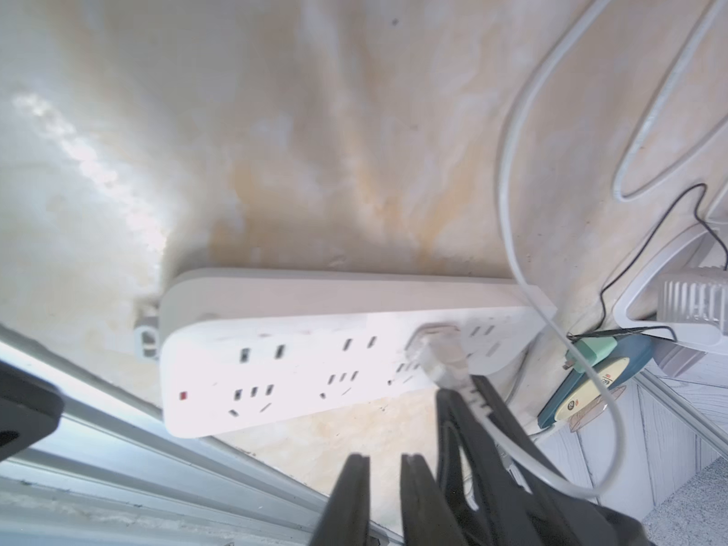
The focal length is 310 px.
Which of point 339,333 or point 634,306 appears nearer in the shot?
point 339,333

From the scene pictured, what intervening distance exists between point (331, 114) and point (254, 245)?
5.5 centimetres

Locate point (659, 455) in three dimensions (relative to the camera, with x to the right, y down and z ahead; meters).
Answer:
(0.686, 0.397, 0.682)

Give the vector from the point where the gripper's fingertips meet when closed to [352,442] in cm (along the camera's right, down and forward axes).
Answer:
(-1.2, 8.7, 17.1)

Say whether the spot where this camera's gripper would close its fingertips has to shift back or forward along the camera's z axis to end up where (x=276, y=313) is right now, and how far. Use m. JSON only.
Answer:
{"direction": "forward", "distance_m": 0.019}

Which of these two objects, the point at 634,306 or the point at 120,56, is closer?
the point at 120,56

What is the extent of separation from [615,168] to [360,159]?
0.185m

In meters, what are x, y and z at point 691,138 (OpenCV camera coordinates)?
(0.236, -0.091, 0.216)

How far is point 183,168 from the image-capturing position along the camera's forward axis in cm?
9.7

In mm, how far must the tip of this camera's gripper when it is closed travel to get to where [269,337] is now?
52

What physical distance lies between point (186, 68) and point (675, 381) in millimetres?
1056

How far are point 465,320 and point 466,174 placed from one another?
71 millimetres

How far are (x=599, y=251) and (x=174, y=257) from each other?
0.310m

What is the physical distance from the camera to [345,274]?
5.81 inches

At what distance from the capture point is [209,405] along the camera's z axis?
0.122 meters

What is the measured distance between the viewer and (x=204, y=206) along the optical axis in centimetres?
10.6

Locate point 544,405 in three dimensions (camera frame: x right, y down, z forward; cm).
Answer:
(29.3, 20.1, 48.4)

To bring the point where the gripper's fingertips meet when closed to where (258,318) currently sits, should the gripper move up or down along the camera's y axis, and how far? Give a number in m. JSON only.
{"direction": "up", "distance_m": 0.037}

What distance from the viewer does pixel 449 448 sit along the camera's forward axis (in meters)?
0.140

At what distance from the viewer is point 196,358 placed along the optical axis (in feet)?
0.350

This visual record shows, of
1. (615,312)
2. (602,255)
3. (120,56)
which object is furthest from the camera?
(615,312)

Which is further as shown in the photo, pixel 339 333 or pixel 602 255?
pixel 602 255

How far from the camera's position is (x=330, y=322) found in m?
0.125

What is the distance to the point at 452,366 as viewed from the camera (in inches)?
5.64

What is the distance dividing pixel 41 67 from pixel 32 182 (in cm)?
2.8

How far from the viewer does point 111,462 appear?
15.4 centimetres

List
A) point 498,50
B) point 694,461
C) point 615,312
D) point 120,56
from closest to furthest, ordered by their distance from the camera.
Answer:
point 120,56 < point 498,50 < point 615,312 < point 694,461
